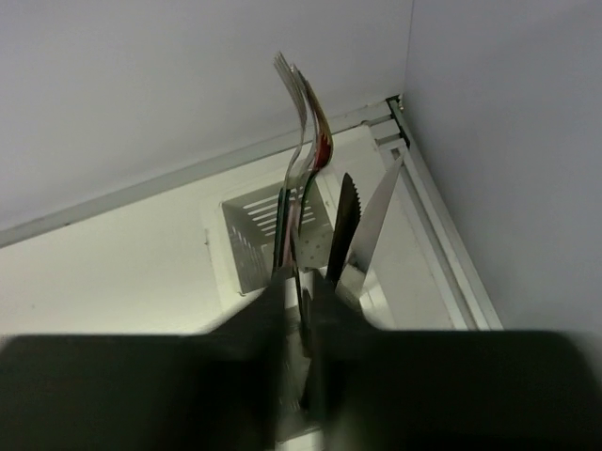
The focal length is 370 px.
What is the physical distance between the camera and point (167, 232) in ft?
1.423

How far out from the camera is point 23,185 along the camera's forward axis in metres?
0.432

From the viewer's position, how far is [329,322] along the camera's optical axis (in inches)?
3.45

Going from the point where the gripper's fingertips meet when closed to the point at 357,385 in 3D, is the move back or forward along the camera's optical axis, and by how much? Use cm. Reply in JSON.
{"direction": "back", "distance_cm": 10.3}

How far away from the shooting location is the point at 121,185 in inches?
18.89

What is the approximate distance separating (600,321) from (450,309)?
0.457 feet

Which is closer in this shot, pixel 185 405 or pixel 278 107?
pixel 185 405

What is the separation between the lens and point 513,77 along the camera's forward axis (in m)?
0.241

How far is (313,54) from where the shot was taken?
0.376 meters

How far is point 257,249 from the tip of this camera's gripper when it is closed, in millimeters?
198

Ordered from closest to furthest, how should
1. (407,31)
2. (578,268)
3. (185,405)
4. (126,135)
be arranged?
(185,405) < (578,268) < (407,31) < (126,135)

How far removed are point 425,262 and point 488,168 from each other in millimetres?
113

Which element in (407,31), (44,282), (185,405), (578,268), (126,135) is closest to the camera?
(185,405)

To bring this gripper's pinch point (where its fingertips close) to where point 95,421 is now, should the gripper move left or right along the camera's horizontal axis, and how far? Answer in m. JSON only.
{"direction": "left", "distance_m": 0.016}

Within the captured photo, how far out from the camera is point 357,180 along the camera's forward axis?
1.362ft

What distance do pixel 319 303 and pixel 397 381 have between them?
0.071 meters

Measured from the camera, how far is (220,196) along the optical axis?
28.5cm

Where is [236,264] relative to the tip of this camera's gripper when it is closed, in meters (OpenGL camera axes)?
(-0.044, -0.008, -0.116)

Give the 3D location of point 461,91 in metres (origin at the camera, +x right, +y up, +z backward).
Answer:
(0.140, 0.113, -0.315)

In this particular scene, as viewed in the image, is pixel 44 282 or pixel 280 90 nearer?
pixel 280 90

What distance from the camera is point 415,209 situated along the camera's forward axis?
411 mm

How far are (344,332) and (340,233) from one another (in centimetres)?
12.9

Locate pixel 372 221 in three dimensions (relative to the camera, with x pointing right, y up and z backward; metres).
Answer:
(0.043, 0.002, -0.211)

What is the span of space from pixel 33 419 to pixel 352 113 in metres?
0.474

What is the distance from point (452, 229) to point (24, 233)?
53.5cm

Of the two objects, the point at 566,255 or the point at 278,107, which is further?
the point at 278,107

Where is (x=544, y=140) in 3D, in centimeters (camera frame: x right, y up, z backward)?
(15.6, 5.3, -23.1)
